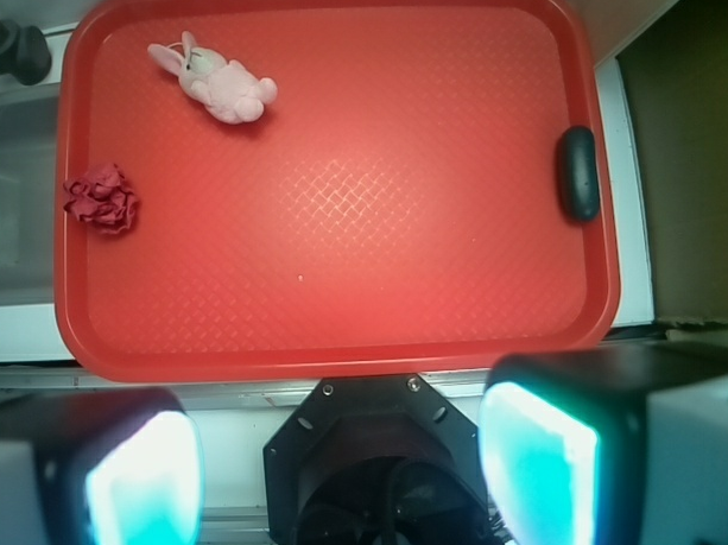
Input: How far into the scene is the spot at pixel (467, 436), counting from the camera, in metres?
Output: About 0.276 m.
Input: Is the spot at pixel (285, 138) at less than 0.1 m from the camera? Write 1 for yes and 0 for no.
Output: 0
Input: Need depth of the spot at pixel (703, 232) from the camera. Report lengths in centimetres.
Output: About 27.2 cm.
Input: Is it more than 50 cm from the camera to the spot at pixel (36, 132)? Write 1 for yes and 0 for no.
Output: 0
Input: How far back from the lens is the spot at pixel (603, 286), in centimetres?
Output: About 29.8 cm.
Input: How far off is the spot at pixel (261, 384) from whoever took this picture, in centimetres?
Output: About 28.3 cm.
